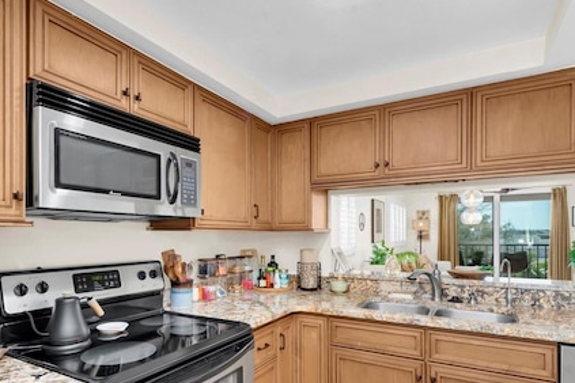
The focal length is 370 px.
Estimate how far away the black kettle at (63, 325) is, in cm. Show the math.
Opposite edges: (66, 295), (66, 354)
Physical span ≈ 22.4 cm
Span in the image = 354 − 295 = 59 px
Depth = focal length × physical span / span in the image = 370 × 22.4 / 59 = 140.5 cm
